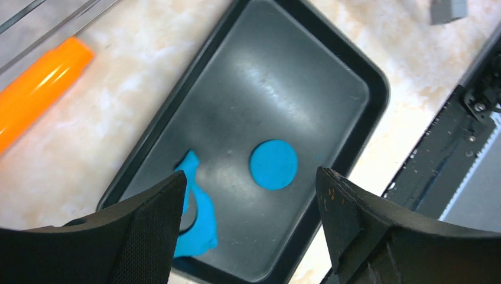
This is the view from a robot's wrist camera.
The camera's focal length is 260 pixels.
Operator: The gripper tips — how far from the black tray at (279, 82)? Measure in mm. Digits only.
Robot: 198
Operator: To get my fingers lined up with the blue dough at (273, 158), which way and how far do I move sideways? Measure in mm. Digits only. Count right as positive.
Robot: 24
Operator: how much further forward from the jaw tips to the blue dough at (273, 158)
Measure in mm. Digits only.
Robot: 111
